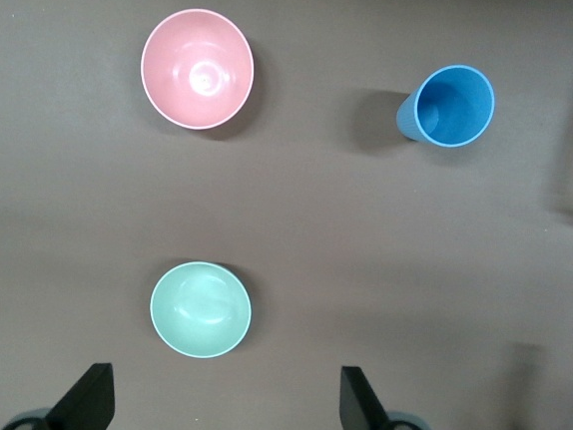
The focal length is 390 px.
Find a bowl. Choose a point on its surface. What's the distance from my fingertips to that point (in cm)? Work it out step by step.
Where the fingertips would meet: pixel (230, 374), depth ≈ 16.4 cm
Bowl: pixel (197, 63), depth ≈ 49.8 cm
Ahead = object depth − fingertip depth = 49.8 − 16.4 = 33.4 cm
Right of the fingertips ≈ -6.5 cm
Down from the fingertips ≈ -28.1 cm
Straight-line distance = √(ahead² + right² + down²) = √(33.4² + (-6.5)² + (-28.1)²) = 44.1 cm
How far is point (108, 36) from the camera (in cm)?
50.8
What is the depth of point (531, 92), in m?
0.496
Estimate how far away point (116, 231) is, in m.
0.557
